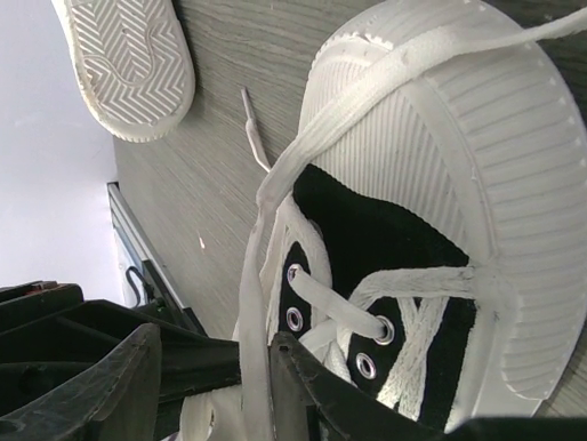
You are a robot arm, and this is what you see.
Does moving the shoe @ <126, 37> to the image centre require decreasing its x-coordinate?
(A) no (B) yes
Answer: A
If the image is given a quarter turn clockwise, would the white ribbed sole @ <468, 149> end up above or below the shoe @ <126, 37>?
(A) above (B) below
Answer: B
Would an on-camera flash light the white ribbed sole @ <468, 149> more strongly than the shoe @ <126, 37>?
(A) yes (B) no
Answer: A
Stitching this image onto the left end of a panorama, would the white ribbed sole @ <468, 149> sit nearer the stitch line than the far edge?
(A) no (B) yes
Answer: B
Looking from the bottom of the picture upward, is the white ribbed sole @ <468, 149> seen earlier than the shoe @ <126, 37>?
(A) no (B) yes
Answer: B
